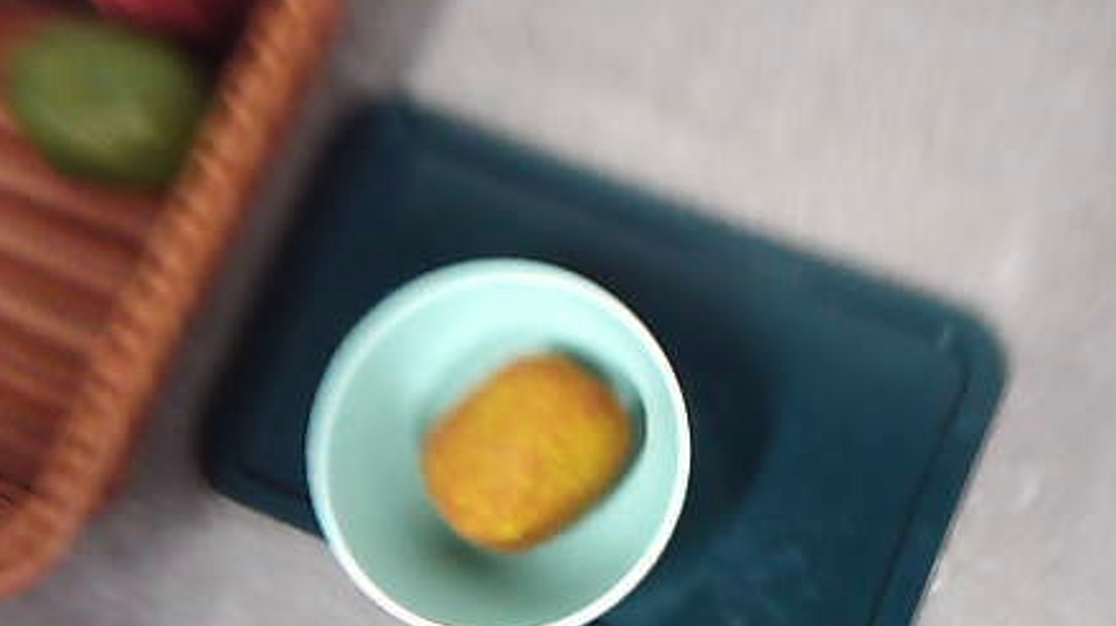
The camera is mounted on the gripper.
the dark rectangular tray depth - 41 cm
the mint-green bowl camera distance - 37 cm
breadth of the orange-brown fruit - 7 cm
